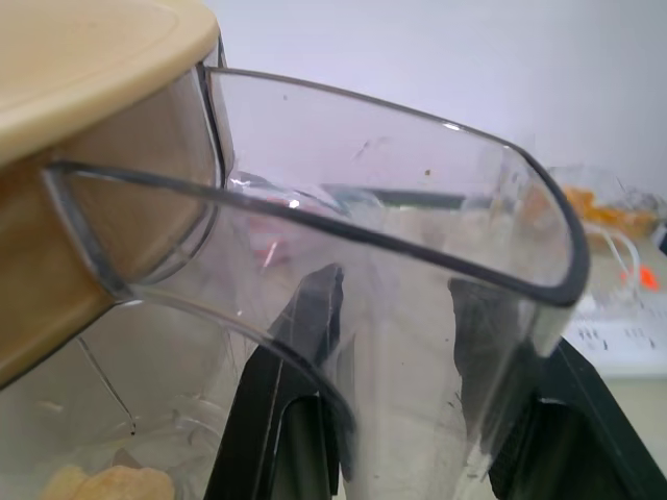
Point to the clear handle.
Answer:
(417, 239)

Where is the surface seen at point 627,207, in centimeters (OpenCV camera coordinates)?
(37.7, -5.2, 51.4)

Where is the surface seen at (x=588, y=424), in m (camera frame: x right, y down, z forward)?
(0.039, 0.026, 0.061)

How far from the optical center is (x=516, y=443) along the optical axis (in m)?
0.066

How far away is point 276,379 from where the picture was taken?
0.211 ft

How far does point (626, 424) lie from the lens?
0.204 ft

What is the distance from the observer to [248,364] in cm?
6.8

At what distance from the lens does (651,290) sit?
0.415m

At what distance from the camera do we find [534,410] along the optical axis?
0.063 m

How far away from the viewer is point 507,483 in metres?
0.063

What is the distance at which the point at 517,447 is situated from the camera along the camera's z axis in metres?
0.066
